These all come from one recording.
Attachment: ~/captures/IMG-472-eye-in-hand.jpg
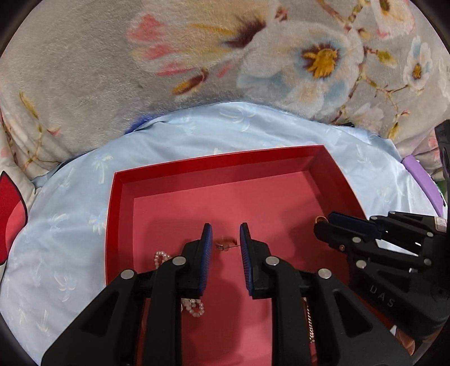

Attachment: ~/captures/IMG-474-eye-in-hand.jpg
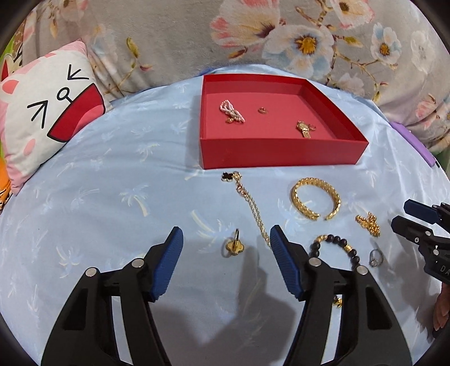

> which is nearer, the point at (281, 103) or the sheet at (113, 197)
The sheet at (113, 197).
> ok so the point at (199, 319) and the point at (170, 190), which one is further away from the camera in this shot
The point at (170, 190).
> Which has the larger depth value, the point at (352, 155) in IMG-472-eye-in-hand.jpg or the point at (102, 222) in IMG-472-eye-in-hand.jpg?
The point at (352, 155) in IMG-472-eye-in-hand.jpg.
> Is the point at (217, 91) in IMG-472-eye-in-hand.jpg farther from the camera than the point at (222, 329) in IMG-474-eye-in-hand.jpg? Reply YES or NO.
YES.
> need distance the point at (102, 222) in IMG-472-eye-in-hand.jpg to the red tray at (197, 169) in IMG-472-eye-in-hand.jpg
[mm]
144 mm.
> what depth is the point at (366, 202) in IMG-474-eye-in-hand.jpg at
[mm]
169 mm.
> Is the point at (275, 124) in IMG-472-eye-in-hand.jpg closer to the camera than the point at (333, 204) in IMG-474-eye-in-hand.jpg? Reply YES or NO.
NO.
